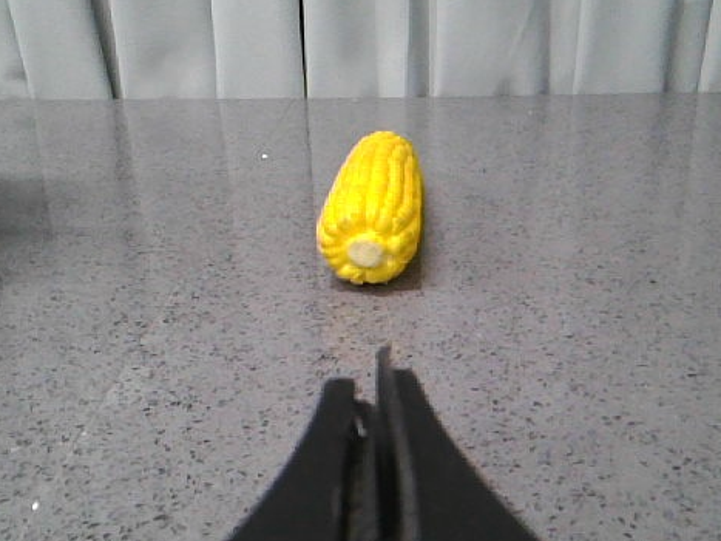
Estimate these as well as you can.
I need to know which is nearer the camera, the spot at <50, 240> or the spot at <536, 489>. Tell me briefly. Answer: the spot at <536, 489>
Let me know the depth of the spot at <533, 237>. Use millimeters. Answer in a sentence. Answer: I'd say 427 millimetres.
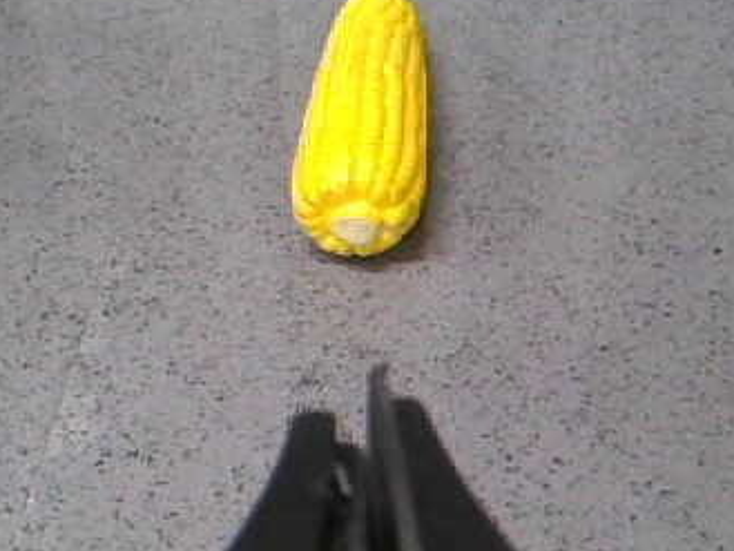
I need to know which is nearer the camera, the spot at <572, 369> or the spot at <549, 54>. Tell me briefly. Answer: the spot at <572, 369>
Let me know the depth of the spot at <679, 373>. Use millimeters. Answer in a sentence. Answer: I'd say 385 millimetres.
